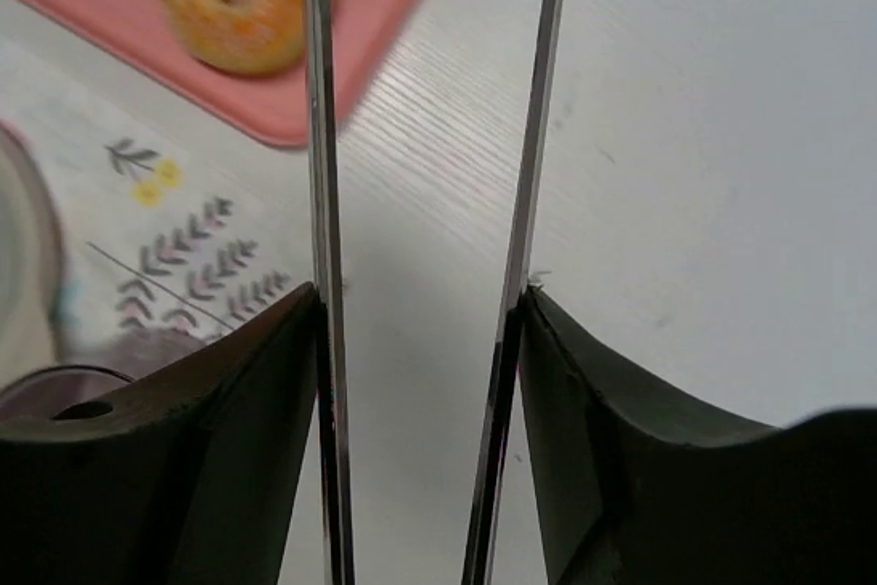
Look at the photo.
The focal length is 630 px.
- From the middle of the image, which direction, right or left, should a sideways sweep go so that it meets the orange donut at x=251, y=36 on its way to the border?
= left
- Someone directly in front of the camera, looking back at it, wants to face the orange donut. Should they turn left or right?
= right
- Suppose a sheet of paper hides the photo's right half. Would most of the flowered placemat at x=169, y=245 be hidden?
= no
